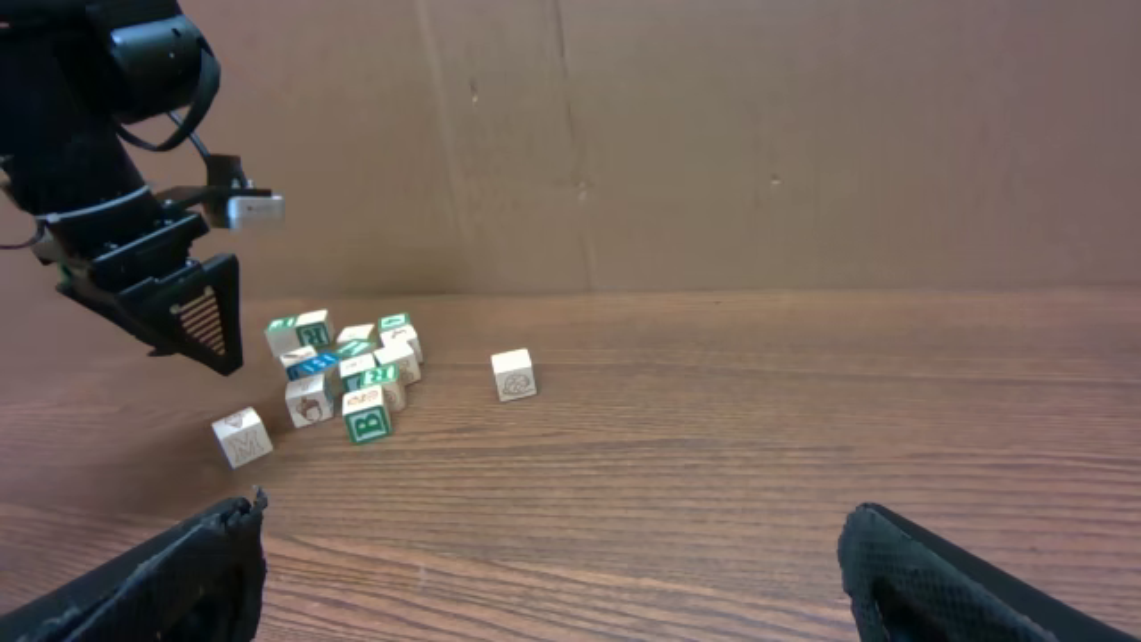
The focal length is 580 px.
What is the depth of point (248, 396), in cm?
53.6
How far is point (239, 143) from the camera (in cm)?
70.4
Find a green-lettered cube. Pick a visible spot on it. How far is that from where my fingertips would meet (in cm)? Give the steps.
Where the fingertips would meet: at (564, 531), depth: about 9.5 cm
Green-lettered cube: at (362, 407), depth: about 43.8 cm
Ahead = object depth - fingertip depth = 43.8 - 9.5 = 34.3 cm
Right of the fingertips: about -15.3 cm
Down from the fingertips: about 3.2 cm
Total distance = sqrt(ahead^2 + right^2 + down^2) = sqrt(34.3^2 + (-15.3)^2 + 3.2^2) = 37.7 cm
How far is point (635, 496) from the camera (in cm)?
35.6
